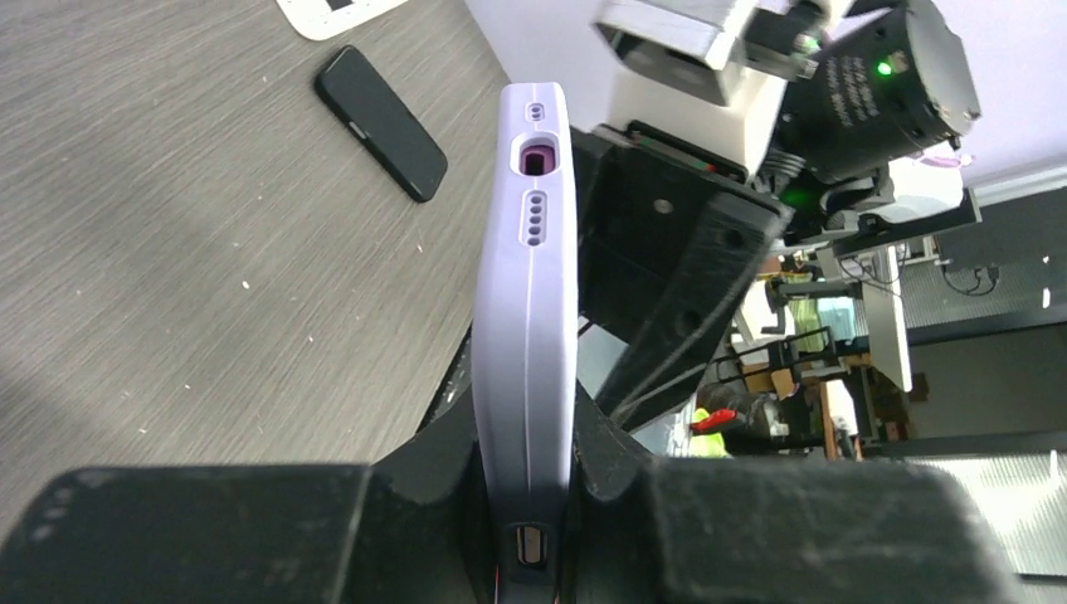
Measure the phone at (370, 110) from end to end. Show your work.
Actual size: about 15.1 cm
Edges: (330, 62), (436, 189)
Size in pixels = sqrt((436 - 330)^2 + (189 - 62)^2) = 165 px
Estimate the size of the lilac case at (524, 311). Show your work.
Actual size: about 8.6 cm
Edges: (524, 83), (524, 566)
Size in pixels = 566 - 83 = 483 px
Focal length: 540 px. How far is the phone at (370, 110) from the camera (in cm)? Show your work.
Depth = focal length * actual size / size in pixels = 540 * 15.1 / 165 = 49.4 cm
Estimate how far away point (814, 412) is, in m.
3.528
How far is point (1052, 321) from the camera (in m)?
3.921
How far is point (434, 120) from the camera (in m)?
0.607
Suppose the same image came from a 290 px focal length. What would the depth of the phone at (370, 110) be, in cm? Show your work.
Depth = focal length * actual size / size in pixels = 290 * 15.1 / 165 = 26.5 cm
